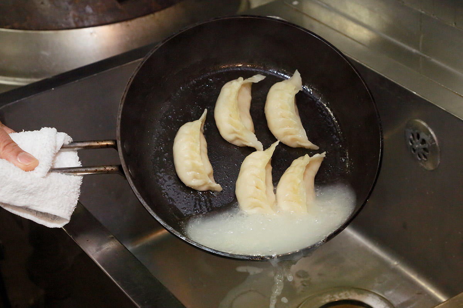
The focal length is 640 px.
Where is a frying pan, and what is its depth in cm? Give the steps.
Position in the image: (198, 89)
Opposite edges: (103, 143), (374, 103)
Size in pixels = sqrt((374 - 103)**2 + (143 - 103)**2) = 274 px
Physical size ~ 29.6 cm
Distance = focal length * physical size / size in pixels = 640 * 29.6 / 274 = 69.1 cm
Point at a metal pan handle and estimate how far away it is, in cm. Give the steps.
Position in the image: (90, 168)
Opposite edges: (49, 169), (120, 165)
Size in pixels = sqrt((120 - 49)**2 + (169 - 165)**2) = 71 px
Physical size ~ 6.6 cm
Distance = focal length * physical size / size in pixels = 640 * 6.6 / 71 = 59.5 cm
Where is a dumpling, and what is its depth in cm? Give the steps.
Position in the image: (193, 157)
Opposite edges: (188, 122), (201, 190)
Size in pixels = sqrt((201 - 188)**2 + (190 - 122)**2) = 69 px
Physical size ~ 7.1 cm
Distance = focal length * physical size / size in pixels = 640 * 7.1 / 69 = 65.9 cm
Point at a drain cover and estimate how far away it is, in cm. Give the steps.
Position in the image: (423, 144)
Opposite edges: (411, 120), (434, 168)
Size in pixels = sqrt((434 - 411)**2 + (168 - 120)**2) = 53 px
Physical size ~ 6.2 cm
Distance = focal length * physical size / size in pixels = 640 * 6.2 / 53 = 74.9 cm
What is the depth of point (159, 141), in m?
0.677
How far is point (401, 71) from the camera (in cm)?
74.8
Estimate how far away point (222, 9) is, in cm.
95.0
